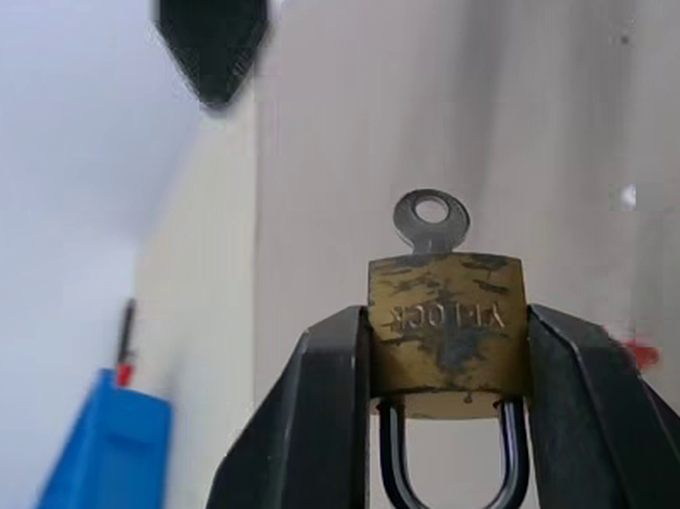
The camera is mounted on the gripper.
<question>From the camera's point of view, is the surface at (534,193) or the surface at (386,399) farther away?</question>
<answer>surface at (534,193)</answer>
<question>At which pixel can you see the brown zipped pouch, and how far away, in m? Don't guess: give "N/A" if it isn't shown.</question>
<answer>N/A</answer>
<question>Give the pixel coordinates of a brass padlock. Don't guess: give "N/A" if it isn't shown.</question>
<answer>(449,343)</answer>
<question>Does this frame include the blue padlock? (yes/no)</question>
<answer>no</answer>
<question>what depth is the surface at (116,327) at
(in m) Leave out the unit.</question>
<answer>0.857</answer>
